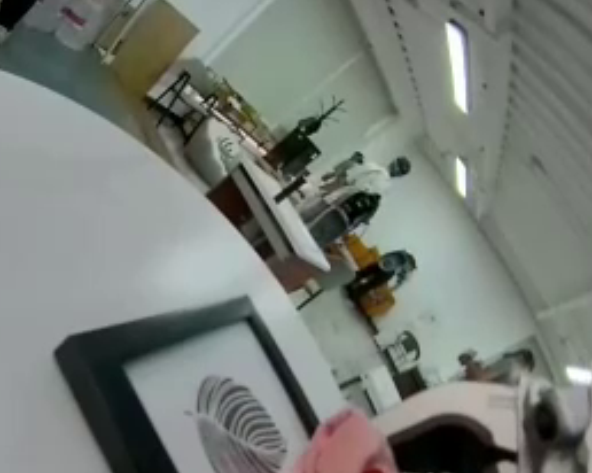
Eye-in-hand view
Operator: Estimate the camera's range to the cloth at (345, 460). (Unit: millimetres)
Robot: Approximately 152 millimetres.
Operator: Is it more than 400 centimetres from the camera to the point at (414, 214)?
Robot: yep
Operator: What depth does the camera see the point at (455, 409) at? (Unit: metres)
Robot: I'd estimate 0.192 metres.
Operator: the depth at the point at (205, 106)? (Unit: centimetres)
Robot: 357.8 centimetres.
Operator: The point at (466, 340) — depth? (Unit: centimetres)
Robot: I'd say 487.3 centimetres.
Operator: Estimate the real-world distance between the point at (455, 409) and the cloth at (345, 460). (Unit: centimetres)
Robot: It's about 8.0 centimetres.
